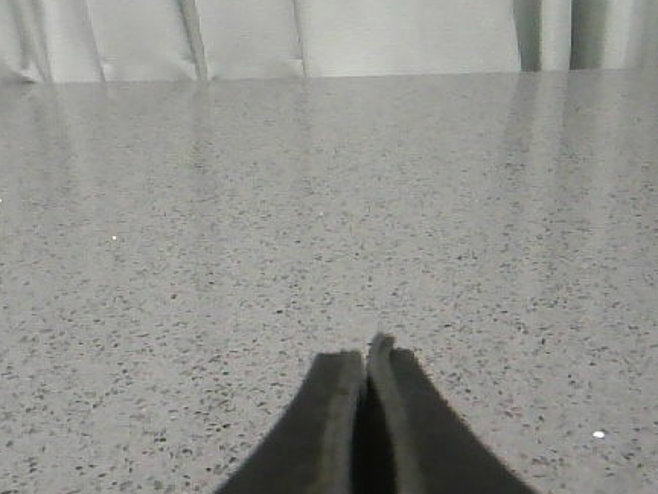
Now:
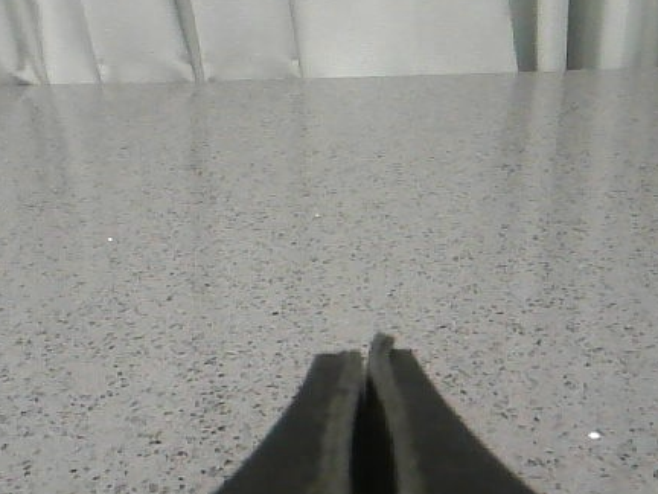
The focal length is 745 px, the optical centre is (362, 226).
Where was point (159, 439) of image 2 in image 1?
[164, 437]
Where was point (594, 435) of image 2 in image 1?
[599, 434]
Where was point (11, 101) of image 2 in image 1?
[15, 99]
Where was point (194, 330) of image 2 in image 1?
[198, 328]
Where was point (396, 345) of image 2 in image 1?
[398, 345]
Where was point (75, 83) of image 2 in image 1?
[79, 81]
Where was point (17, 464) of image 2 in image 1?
[22, 461]
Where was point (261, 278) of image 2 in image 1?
[265, 276]
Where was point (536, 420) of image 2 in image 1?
[541, 419]
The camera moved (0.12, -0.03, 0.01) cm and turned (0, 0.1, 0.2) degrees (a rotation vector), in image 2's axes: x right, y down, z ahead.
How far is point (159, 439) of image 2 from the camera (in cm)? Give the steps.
Match in image 1: (164, 437)
Lens distortion: small
Without the rotation = (164, 437) rotated by (0, -0.1, -0.2) degrees = (163, 438)
Shift in x = 163 − 159 = 4 px, too small to triangulate
Estimated depth ≈ 23.4 cm
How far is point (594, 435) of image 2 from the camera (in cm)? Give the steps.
Match in image 1: (599, 434)
Lens distortion: small
Without the rotation = (599, 434) rotated by (0, -0.1, -0.2) degrees = (598, 433)
Shift in x = 598 − 594 = 4 px, too small to triangulate
Estimated depth ≈ 22.9 cm
